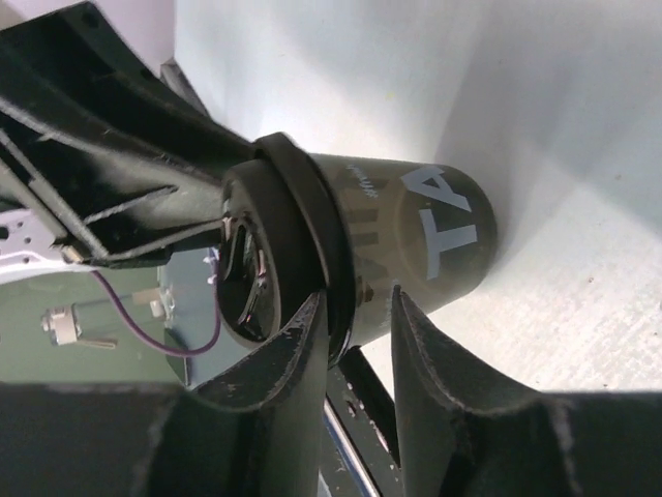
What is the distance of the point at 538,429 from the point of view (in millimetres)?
35

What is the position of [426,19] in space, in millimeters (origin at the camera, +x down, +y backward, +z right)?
(-116, -221, 49)

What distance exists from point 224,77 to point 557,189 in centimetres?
39.3

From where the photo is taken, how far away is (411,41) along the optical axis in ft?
0.76

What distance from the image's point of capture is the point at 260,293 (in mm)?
165

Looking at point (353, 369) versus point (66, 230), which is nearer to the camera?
point (66, 230)

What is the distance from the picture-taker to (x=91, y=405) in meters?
0.03

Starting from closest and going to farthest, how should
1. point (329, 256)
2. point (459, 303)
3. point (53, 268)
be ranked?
point (329, 256) < point (459, 303) < point (53, 268)

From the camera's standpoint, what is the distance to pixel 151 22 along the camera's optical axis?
630 millimetres

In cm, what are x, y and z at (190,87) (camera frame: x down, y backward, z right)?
(-20.9, -59.2, -18.1)

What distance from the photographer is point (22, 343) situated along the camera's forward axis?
34.42 inches

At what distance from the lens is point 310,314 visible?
118 millimetres

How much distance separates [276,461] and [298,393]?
1.7cm

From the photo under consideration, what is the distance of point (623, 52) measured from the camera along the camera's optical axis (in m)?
0.14

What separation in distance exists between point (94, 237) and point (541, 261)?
20.4 cm

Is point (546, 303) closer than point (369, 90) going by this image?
Yes

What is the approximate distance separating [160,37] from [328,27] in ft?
1.47

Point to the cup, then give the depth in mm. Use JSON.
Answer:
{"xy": [420, 233], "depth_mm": 166}
